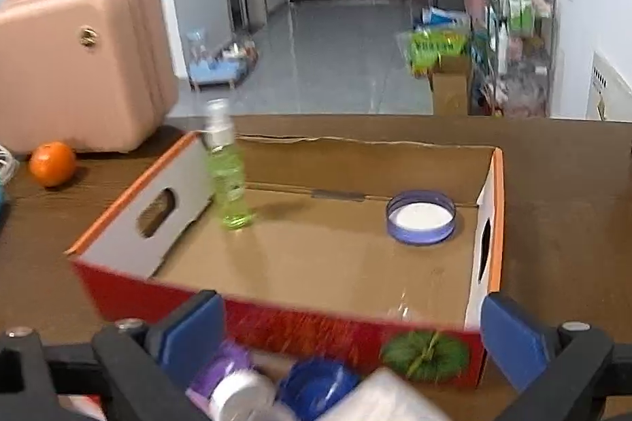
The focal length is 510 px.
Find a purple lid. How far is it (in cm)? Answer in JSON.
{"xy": [420, 216], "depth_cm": 48.6}
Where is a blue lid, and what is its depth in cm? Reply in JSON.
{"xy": [316, 382], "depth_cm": 31.9}
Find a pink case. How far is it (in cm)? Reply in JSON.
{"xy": [68, 69], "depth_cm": 58.1}
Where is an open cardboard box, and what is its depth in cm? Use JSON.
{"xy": [108, 241], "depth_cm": 40.3}
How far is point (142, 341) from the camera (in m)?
0.09
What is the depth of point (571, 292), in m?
0.40
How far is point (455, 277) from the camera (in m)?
0.42
